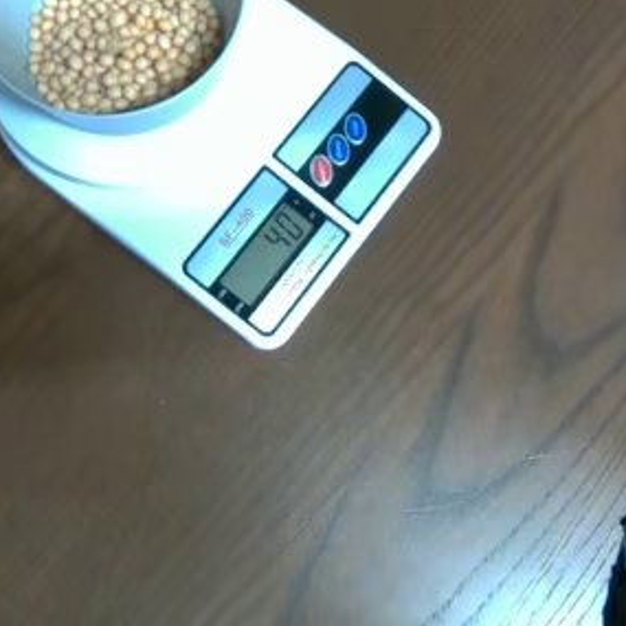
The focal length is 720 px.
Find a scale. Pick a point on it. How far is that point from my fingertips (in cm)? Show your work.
Where the fingertips would meet: at (275, 570), depth ≈ 9.5 cm
Scale: at (244, 194), depth ≈ 35.4 cm
Forward = object depth − fingertip depth = 35.4 − 9.5 = 25.9 cm
Right of the fingertips ≈ -1.8 cm
Down from the fingertips ≈ -9.5 cm
Straight-line distance = √(forward² + right² + down²) = √(25.9² + (-1.8)² + (-9.5)²) = 27.6 cm
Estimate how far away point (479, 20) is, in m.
0.402
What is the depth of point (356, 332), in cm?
36.7
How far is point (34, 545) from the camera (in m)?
0.344
